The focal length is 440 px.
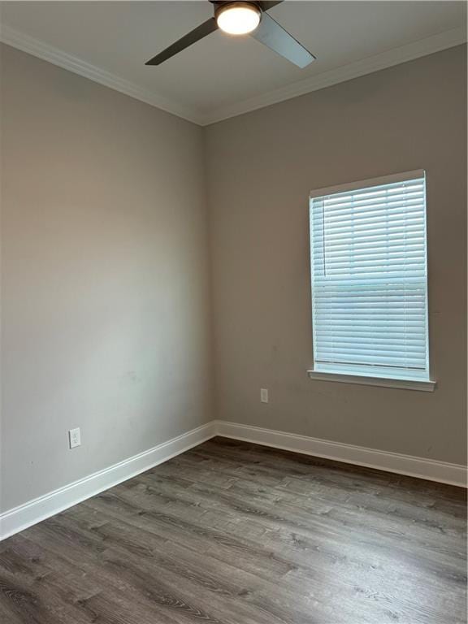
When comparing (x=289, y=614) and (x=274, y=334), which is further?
(x=274, y=334)

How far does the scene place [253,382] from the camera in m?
3.82

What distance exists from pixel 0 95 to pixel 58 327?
4.50 feet

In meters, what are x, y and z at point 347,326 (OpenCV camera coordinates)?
(0.84, 0.11, 3.29)

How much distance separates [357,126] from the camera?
3.14 metres

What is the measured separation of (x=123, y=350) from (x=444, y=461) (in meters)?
2.33

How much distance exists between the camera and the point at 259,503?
2764 millimetres

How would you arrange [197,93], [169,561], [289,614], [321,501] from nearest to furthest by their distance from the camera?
1. [289,614]
2. [169,561]
3. [321,501]
4. [197,93]

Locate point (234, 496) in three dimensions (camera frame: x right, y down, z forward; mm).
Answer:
(3, 1196, 2865)

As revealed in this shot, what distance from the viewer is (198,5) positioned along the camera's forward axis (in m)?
2.36

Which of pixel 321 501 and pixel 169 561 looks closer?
pixel 169 561

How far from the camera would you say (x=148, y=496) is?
2.92m

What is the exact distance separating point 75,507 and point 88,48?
2.87 metres

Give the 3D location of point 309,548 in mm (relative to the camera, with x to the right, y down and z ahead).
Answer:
(390, 1213, 2275)

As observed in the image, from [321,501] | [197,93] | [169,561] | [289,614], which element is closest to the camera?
[289,614]

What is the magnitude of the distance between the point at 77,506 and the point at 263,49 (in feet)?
10.3

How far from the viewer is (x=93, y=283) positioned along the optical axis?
118 inches

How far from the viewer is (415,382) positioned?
9.75 ft

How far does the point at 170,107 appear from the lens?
359 cm

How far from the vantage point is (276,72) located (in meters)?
3.17

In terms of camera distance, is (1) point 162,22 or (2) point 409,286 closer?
(1) point 162,22

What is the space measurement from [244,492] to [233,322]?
4.84 ft

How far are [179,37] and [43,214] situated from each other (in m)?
1.35
